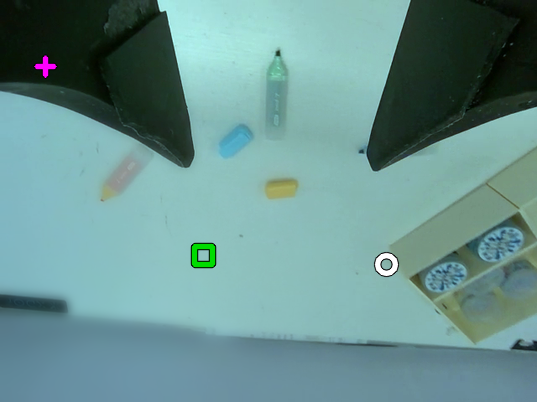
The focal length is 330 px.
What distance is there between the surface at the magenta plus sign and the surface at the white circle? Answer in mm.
About 556 mm.
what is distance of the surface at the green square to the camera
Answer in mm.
About 512 mm.
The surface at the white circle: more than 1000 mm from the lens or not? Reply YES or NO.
NO.
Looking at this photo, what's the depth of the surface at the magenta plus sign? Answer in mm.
About 52 mm.
